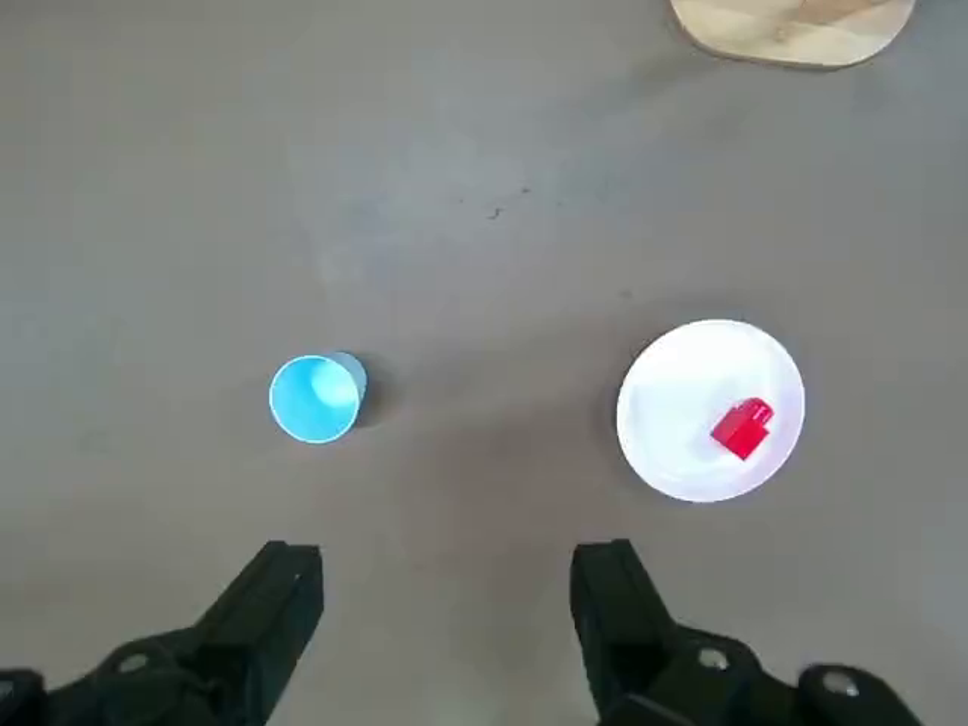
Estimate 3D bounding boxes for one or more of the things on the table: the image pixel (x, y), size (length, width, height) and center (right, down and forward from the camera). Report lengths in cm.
- blue cup: [315, 400], [8.1, 7.8, 6.4], [-14.7, 3.0, 55.0] cm
- white plate: [670, 398], [18.0, 17.9, 1.6], [22.3, 4.8, 57.6] cm

